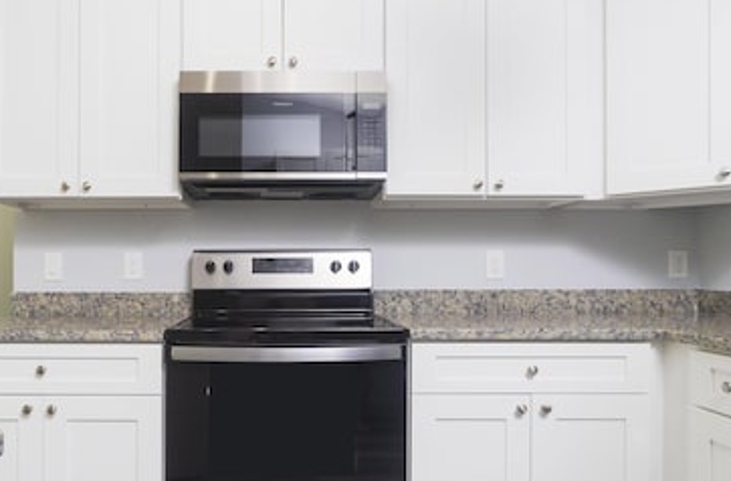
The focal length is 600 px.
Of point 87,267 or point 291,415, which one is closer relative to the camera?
point 291,415

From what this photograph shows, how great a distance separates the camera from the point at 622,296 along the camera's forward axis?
2.57m

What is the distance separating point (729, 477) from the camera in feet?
5.78

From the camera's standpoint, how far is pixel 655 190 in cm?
213

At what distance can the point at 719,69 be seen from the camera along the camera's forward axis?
201 centimetres

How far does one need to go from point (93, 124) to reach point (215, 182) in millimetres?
494

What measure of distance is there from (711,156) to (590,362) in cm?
75

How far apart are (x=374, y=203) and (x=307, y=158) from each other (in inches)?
17.6

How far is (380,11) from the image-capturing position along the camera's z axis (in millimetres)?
2155

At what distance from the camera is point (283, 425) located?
6.03ft

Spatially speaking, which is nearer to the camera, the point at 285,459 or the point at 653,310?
the point at 285,459

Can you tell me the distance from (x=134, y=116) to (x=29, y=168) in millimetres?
420

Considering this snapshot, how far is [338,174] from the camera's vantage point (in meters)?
2.05

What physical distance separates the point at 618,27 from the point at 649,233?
0.86 m

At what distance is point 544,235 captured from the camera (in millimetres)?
2561

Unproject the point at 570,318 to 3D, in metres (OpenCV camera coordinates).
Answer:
(0.78, 0.30, 2.44)

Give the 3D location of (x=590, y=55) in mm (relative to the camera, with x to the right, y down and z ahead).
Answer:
(784, -656, 2242)

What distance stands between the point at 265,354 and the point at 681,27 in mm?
1699

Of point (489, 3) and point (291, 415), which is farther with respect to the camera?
point (489, 3)

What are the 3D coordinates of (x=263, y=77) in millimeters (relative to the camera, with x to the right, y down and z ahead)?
(-359, -561, 2037)

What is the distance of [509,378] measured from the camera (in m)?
1.97
